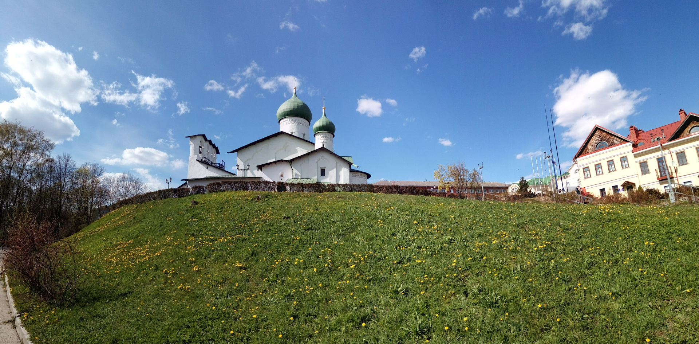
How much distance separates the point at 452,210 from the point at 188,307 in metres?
10.5

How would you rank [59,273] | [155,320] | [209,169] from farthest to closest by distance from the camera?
[209,169] → [59,273] → [155,320]

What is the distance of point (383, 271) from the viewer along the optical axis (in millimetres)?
8234

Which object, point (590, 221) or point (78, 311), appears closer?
point (78, 311)

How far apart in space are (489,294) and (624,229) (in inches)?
229

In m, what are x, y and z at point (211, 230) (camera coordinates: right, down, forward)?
(-6.16, 2.60, 14.22)

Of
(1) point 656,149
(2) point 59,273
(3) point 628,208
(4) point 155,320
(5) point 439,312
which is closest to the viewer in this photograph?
(5) point 439,312

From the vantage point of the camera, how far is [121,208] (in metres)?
26.9

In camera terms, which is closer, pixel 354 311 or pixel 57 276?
pixel 354 311

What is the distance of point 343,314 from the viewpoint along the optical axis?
667cm

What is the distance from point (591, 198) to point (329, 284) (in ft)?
85.8

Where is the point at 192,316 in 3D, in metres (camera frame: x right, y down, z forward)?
(-3.64, 3.36, 7.42)

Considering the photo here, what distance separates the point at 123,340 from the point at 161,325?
702 mm

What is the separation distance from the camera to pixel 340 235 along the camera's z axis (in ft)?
38.4

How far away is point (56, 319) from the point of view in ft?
26.5

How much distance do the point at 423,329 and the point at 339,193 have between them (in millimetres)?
17138

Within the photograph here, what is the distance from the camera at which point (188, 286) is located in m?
9.16

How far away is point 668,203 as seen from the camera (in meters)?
18.6

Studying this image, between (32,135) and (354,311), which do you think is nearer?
(354,311)

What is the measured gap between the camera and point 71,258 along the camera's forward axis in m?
14.1

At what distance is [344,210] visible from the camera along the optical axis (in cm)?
1565

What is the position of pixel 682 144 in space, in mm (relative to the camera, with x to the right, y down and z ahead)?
(27161, -2210, 26000)

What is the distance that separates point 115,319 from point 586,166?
39865 mm
